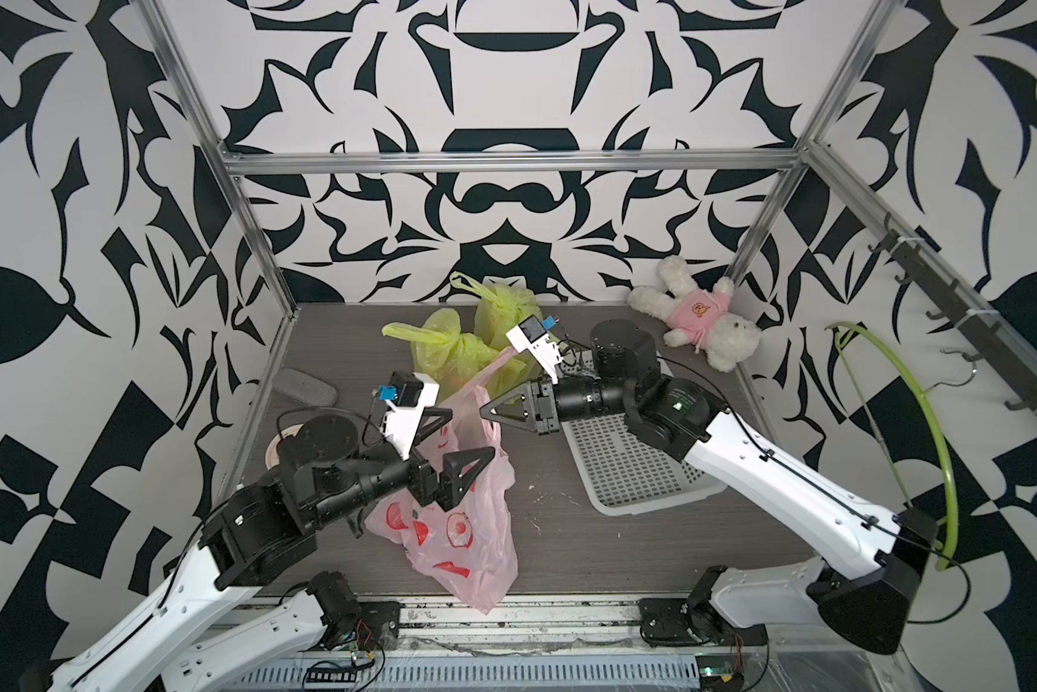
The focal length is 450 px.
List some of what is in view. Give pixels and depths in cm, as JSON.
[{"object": "grey oval stone", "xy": [317, 395], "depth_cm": 100.8}, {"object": "white plush bunny pink shirt", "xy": [705, 321], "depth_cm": 108.9}]
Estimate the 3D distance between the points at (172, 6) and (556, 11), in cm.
64.2
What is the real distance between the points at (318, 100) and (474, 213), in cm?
38.7
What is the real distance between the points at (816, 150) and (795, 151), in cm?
4.5
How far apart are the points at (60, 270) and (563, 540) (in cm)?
87.9
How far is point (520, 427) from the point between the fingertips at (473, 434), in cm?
6.1
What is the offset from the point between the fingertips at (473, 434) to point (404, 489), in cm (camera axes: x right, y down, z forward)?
-7.5, 4.7, -7.6
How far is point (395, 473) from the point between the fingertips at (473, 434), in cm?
12.0
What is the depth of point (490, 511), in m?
0.637
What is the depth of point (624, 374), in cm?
52.0
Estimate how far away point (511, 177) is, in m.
0.996
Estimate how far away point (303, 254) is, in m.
1.133
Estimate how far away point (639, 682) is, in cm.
70.7
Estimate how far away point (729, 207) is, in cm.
104.7
